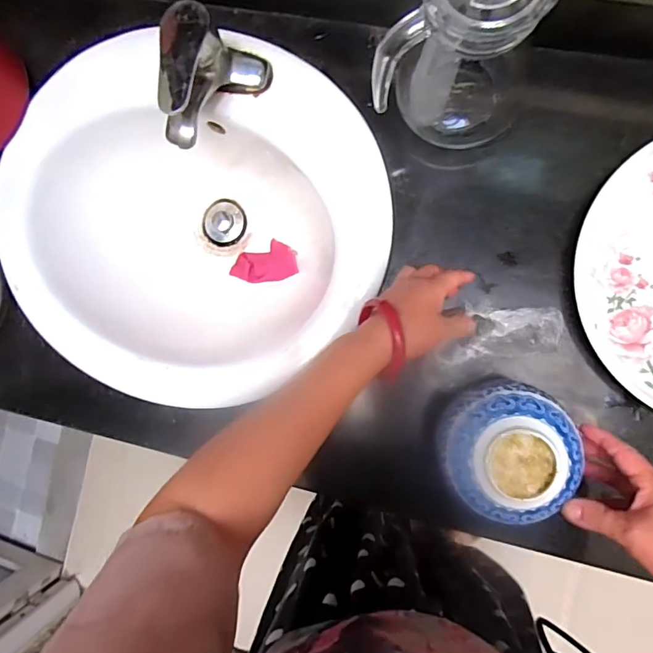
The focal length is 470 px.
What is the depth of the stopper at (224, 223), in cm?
69.6
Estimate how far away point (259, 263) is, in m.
0.67
